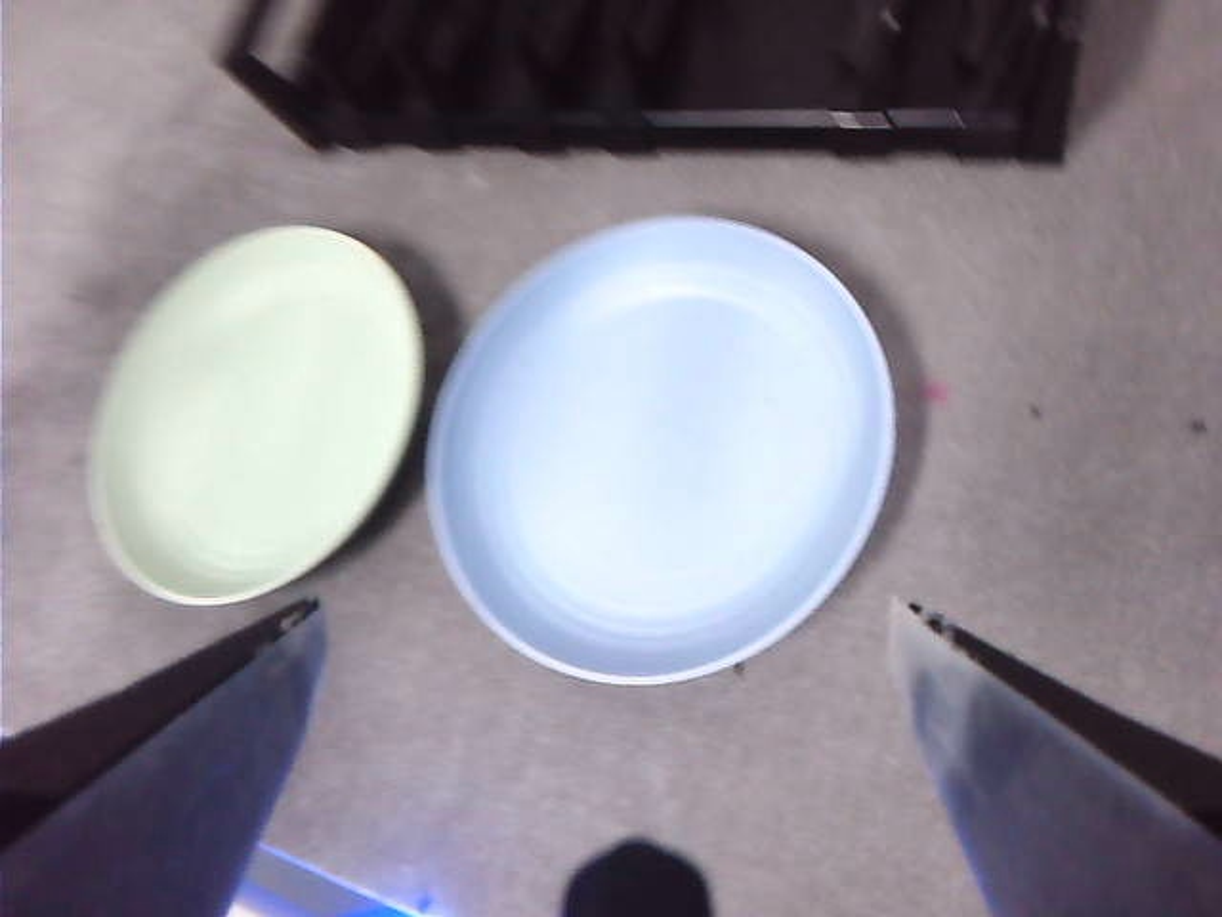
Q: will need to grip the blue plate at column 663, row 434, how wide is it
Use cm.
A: 20
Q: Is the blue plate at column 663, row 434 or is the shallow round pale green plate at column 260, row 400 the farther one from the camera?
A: shallow round pale green plate
